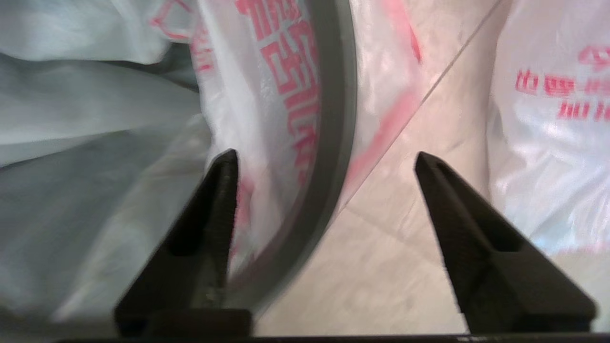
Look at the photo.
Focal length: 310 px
Determine whether the spot at 485,119 is positioned at a distance of less than 9 inches from the camera. Yes or no?
Answer:
No
Quick one: depth of the spot at 316,314? Measure in inches.
Answer:
19.5 inches
Which is the far one, the spot at 514,40 or the spot at 410,222?
Answer:
The spot at 410,222
The spot at 379,174 is how far from the camera? Measure in inches.
Answer:
16.2 inches
how far away is the spot at 326,259 from the spot at 383,209
Measure in inches.
Answer:
4.5 inches
Estimate how far from the lens the spot at 383,209 is. Measure in inches.
Answer:
16.9 inches
